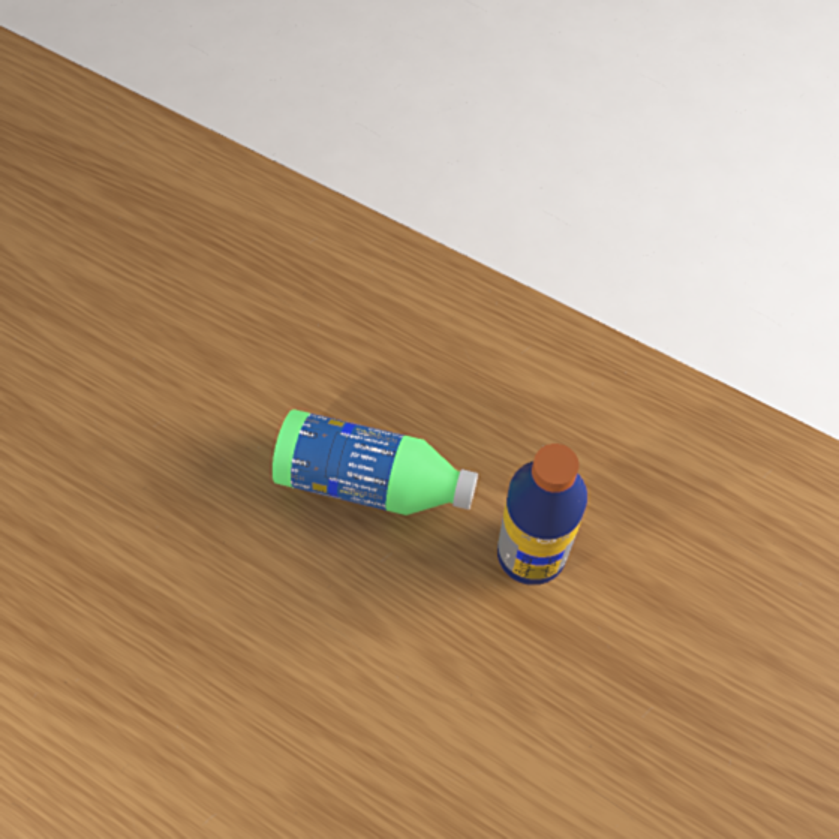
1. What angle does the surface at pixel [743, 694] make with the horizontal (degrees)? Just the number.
0
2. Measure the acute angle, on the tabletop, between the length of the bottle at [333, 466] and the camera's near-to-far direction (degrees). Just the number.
75
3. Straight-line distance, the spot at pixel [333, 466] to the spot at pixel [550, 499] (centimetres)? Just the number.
18.9
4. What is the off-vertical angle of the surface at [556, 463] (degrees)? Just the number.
90
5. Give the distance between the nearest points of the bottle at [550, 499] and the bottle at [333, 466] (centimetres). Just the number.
2.9
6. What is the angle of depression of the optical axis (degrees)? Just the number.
62
